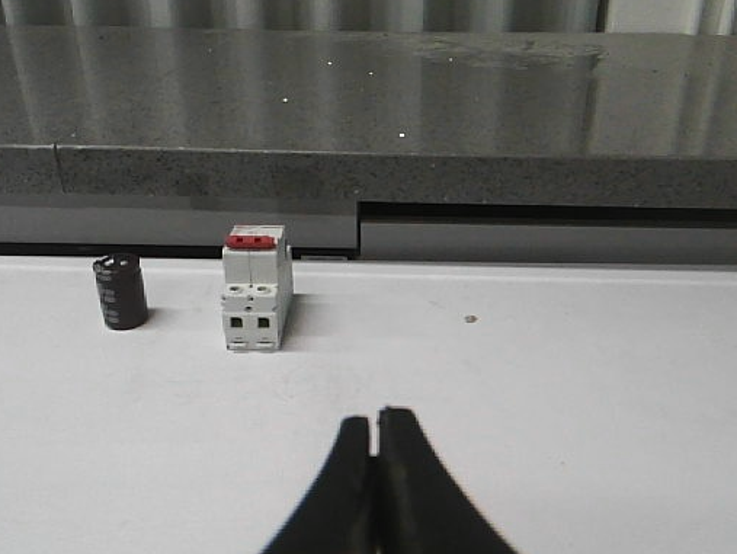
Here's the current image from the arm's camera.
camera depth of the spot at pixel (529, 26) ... 106 cm
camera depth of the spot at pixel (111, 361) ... 46 cm
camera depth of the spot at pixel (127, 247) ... 60 cm
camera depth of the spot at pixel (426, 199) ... 55 cm
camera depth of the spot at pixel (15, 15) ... 107 cm
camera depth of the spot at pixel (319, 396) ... 43 cm
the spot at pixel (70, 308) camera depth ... 52 cm
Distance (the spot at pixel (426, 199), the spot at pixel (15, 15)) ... 84 cm
